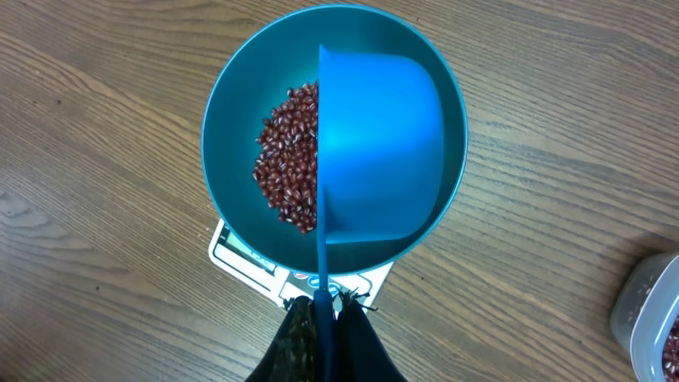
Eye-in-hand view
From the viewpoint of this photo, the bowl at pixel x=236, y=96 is 0.244 m away.
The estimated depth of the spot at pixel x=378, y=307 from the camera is 0.302 m.
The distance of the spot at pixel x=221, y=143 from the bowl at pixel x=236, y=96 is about 0.036 m.
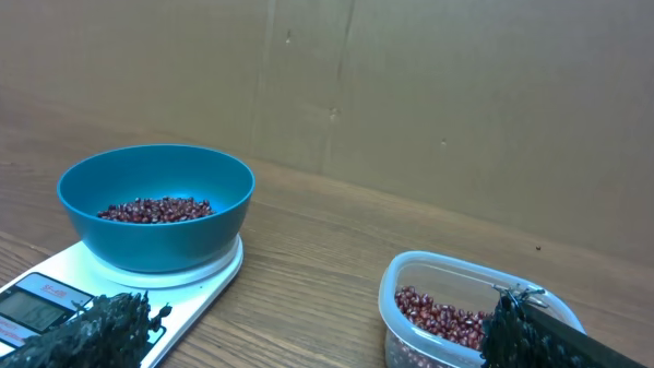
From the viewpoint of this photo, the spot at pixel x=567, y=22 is 0.484 m away.
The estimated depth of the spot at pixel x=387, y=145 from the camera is 0.610 m.
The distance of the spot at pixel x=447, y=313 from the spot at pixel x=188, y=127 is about 0.586 m.
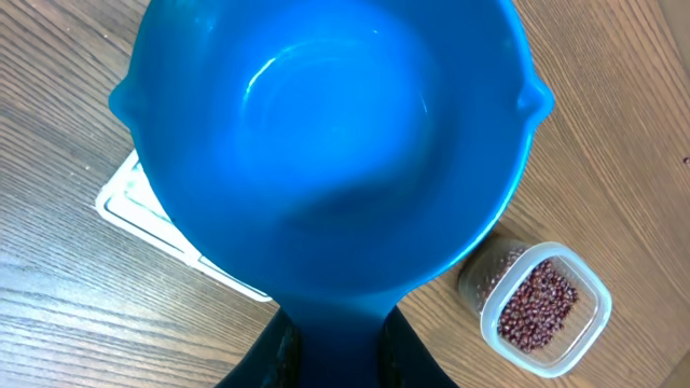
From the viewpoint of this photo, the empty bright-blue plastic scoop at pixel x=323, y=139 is 0.121 m away.
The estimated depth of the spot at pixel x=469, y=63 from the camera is 0.093 m.
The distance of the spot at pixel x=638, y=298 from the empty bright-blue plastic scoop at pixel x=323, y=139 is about 0.628 m.
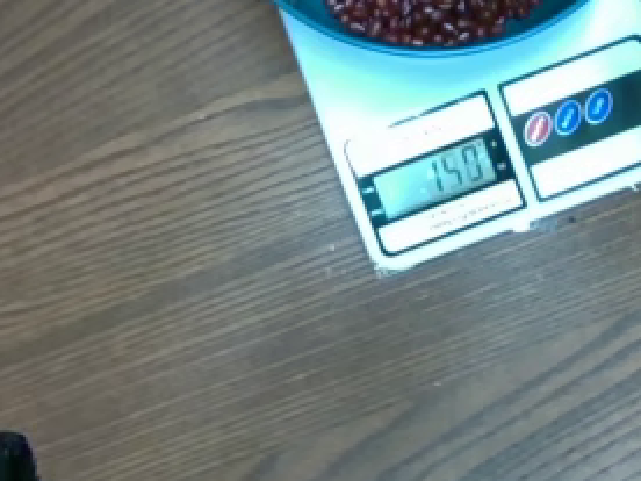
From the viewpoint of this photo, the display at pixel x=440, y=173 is 0.334 m away.
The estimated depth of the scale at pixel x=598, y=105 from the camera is 0.322 m.
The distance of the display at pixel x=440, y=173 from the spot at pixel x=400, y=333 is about 0.078 m.
